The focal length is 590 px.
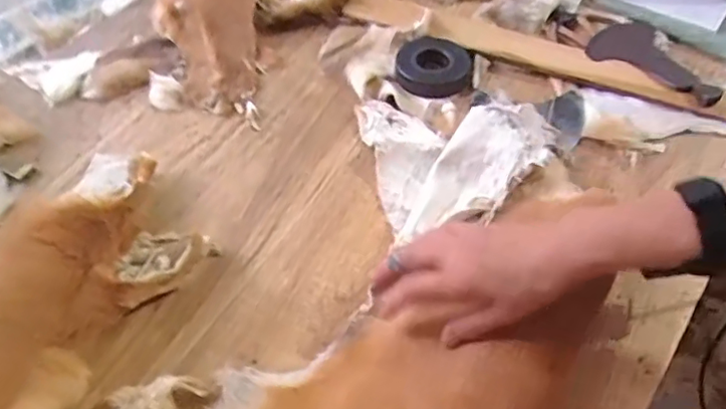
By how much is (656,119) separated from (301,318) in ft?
1.440

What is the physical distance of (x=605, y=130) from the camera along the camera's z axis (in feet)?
2.077

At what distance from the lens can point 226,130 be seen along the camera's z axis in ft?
2.197

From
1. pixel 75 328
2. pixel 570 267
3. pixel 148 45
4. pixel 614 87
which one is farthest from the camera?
pixel 148 45

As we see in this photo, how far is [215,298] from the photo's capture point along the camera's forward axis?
54.2 centimetres

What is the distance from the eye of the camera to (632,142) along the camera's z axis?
61.9 centimetres

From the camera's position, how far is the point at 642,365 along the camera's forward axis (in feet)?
1.581

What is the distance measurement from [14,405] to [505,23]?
0.672 m

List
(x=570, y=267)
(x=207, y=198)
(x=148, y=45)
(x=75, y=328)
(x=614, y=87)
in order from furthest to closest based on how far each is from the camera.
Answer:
1. (x=148, y=45)
2. (x=614, y=87)
3. (x=207, y=198)
4. (x=75, y=328)
5. (x=570, y=267)

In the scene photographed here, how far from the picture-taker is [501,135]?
22.92 inches

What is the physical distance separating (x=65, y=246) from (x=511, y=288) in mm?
352

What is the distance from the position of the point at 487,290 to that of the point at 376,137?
0.894 ft

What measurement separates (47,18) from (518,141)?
2.070ft

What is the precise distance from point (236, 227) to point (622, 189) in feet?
1.277

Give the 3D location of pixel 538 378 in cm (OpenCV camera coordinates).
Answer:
(12.9, 12.8, 42.6)

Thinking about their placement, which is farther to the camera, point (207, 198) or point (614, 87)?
point (614, 87)

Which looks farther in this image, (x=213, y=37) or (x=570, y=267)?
(x=213, y=37)

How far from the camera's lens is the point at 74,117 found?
685 millimetres

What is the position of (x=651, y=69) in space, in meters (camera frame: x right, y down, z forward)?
(0.325, -0.151, 0.674)

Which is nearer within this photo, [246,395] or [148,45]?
[246,395]

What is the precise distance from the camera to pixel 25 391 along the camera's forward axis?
427 mm

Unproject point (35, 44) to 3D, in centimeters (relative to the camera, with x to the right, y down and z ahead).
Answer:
(-42.6, -20.7, 78.2)

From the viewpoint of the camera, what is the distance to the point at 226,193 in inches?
24.13
